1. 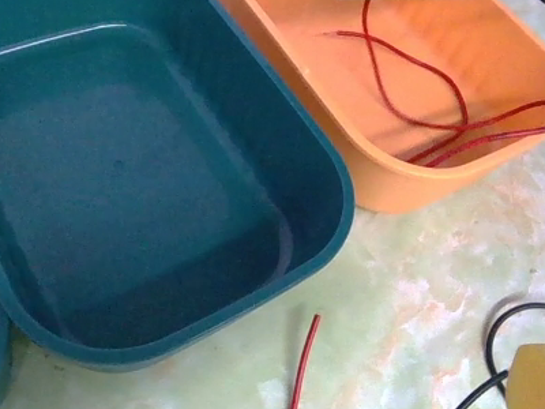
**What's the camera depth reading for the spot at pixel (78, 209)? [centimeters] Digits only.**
28.7

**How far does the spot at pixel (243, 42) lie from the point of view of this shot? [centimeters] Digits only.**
29.0

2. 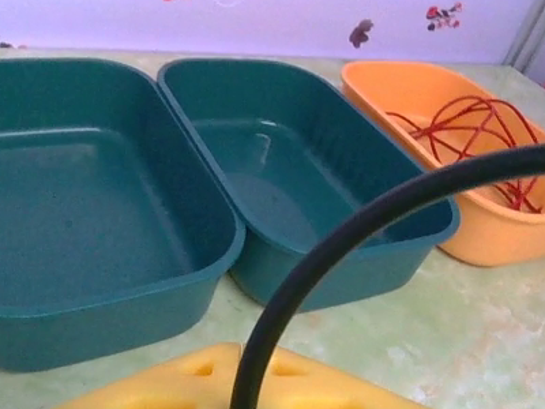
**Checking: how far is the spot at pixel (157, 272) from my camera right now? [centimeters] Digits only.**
34.4

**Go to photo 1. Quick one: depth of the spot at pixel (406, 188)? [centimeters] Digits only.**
28.6

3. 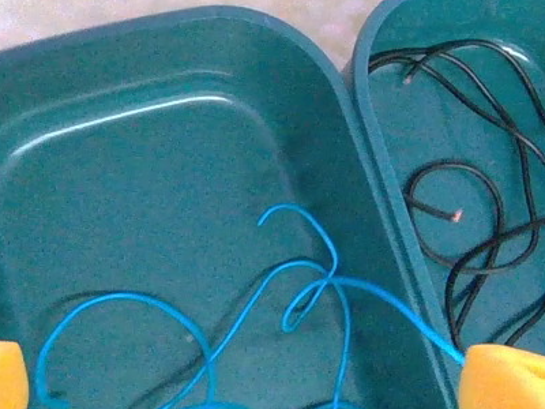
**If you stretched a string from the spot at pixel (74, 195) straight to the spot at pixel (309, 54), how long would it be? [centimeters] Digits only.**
12.1

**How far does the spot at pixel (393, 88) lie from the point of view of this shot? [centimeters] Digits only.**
28.3

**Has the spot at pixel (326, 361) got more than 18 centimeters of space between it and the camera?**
yes

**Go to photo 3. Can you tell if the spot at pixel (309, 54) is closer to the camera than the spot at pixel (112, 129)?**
yes

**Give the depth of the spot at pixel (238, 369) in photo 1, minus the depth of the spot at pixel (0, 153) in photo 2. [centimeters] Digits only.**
-12.2

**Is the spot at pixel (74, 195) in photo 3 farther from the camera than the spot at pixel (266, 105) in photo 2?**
no

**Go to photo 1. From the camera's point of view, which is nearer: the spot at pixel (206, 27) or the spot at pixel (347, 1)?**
spot at pixel (206, 27)

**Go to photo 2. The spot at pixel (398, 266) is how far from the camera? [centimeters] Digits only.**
34.1

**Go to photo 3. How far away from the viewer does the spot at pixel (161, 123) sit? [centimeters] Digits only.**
24.9

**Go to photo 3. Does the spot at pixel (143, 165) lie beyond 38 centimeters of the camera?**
no

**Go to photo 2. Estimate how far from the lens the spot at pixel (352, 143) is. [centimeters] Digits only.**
45.7

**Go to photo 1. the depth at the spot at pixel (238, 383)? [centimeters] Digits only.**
26.7

